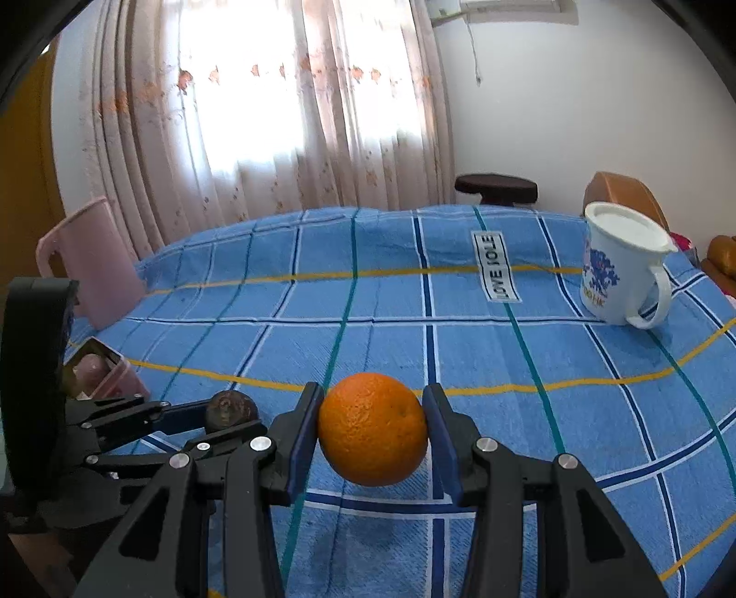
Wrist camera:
distance camera point (340, 145)
Report lengths in meters. Return JSON.
Answer:
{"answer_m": 1.28}
distance camera point (213, 460)
Report lengths in meters. Return JSON.
Answer:
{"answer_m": 0.07}
distance camera point (192, 154)
Report lengths in meters. Return JSON.
Answer:
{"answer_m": 0.79}
distance camera point (210, 158)
Report lengths in meters. Return JSON.
Answer:
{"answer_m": 0.86}
distance camera point (536, 163)
Report lengths in meters. Return JSON.
Answer:
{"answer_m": 1.69}
